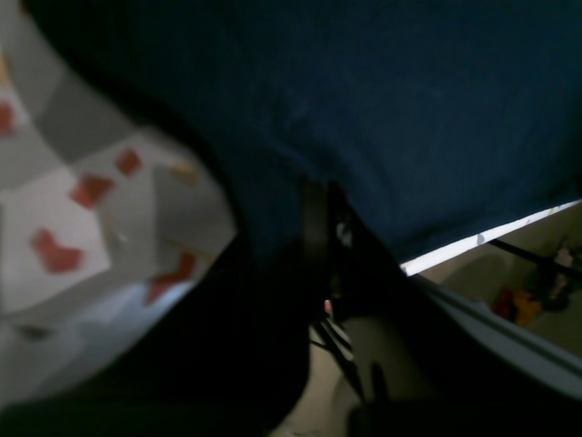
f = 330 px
From the lens, the spot at pixel <414, 158> is about 6 inches away.
The z-distance from the camera to the spot at pixel <243, 127> is 5 inches.
For the spot at pixel <99, 132> versus the spot at pixel <328, 36>, closer to the camera is the spot at pixel <99, 132>.
The distance between the lens and the spot at pixel <230, 33> is 4 inches.
The range from the camera to the spot at pixel <287, 132> is 5 inches.
The range from the camera to the spot at pixel <80, 190> is 4 inches.
The vector from the spot at pixel <230, 33> to the spot at pixel <414, 158> has a length of 4 inches.
